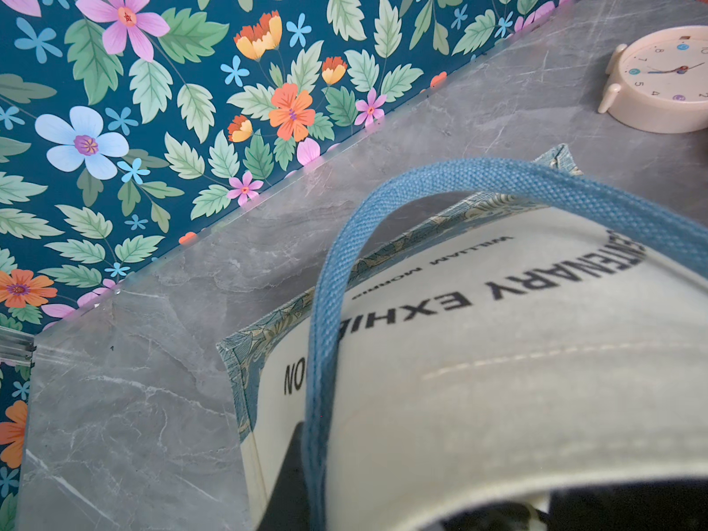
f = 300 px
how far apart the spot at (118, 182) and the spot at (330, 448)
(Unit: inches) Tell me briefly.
A string stretched from the spot at (118, 182) to the spot at (330, 448) would measure 18.5 inches.

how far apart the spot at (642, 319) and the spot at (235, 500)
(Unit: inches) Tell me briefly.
A string stretched from the spot at (642, 319) to the spot at (235, 500) would measure 14.6 inches.

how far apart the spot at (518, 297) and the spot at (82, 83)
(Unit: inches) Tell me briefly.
A string stretched from the spot at (518, 297) to the spot at (82, 83) would measure 17.8 inches.

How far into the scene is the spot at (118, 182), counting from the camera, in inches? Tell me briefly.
In this image, the depth of the spot at (118, 182) is roughly 15.2 inches.

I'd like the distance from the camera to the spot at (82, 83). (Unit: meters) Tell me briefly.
The spot at (82, 83) is at a depth of 0.304 meters.

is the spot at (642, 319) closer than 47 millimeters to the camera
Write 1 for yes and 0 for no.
0

